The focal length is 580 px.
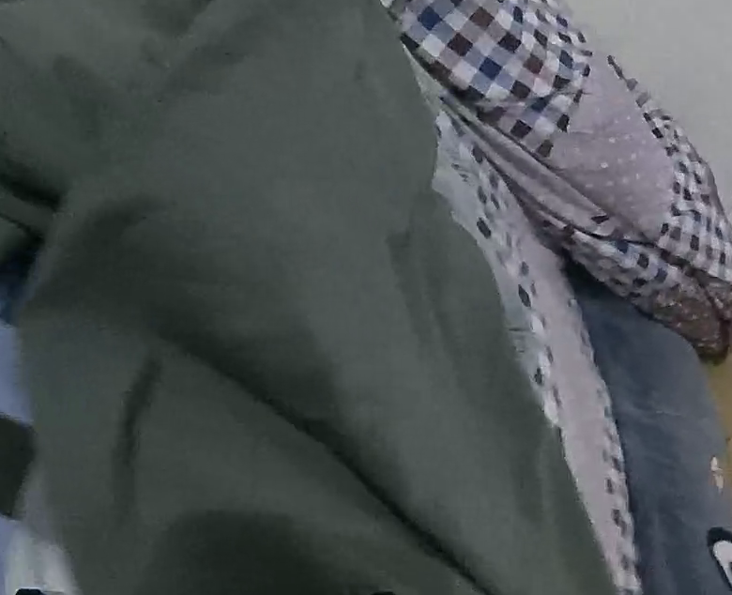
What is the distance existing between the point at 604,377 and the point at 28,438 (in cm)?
95.5

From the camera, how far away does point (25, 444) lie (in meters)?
0.112

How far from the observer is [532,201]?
2.744 feet

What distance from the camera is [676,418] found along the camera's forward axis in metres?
0.867

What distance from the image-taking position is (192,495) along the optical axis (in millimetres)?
127

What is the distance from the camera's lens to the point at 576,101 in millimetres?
743

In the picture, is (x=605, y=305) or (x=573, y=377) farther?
(x=605, y=305)

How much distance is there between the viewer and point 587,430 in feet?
2.183

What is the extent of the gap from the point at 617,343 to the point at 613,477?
30.9 centimetres

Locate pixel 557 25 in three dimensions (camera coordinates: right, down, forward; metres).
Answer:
(0.297, -0.401, 0.747)

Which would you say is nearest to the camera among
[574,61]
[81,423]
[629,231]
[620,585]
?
[81,423]

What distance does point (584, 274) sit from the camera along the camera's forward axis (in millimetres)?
1032

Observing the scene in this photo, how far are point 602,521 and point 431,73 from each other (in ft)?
1.819

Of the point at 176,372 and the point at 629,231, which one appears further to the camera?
the point at 629,231

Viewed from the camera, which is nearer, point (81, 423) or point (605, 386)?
point (81, 423)

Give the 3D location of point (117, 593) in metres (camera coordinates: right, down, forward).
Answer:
(-0.053, 0.064, 0.107)

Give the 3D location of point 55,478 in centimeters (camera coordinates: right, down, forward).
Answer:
(-6.8, 3.8, 11.1)

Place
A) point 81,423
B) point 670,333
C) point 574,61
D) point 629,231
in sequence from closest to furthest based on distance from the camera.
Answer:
point 81,423
point 574,61
point 629,231
point 670,333

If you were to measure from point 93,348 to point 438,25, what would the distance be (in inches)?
25.55

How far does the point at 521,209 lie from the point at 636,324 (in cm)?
34.2

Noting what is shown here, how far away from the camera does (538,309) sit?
632 mm

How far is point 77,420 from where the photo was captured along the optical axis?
4.68 inches

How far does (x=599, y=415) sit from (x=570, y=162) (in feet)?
1.139
